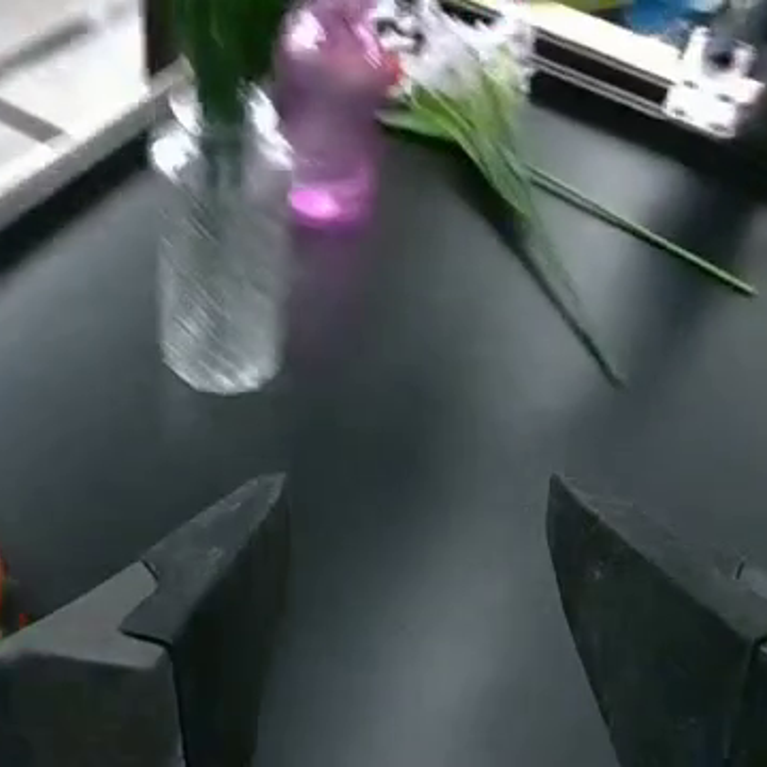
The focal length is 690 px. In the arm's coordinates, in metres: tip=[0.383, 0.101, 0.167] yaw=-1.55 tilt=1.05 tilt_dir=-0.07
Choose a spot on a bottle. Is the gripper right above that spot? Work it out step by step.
Bottle: at (333, 71)
Where the gripper would land: (318, 757)
Offset right in the picture ≈ -0.015 m, after correcting for the viewing angle (in raw pixels, the point is right of the landing spot)
Offset up in the picture ≈ 0.289 m
Picture right, in the arm's axes = (cos(yaw), sin(yaw)) = (cos(-1.55), sin(-1.55)) = (0.021, -1.000)
Picture up, in the arm's axes = (-sin(yaw), cos(yaw)) = (1.000, 0.021)
Move = offset right * picture right + offset up * picture up = -0.015 * (0.021, -1.000) + 0.289 * (1.000, 0.021) = (0.289, 0.021) m
Target = tip + move = (0.383, 0.101) + (0.289, 0.021) = (0.672, 0.122) m
Length of the move = sqrt(0.289^2 + 0.021^2) = 0.290 m
Lined up (within 0.02 m)? 0.290 >= 0.02, so no
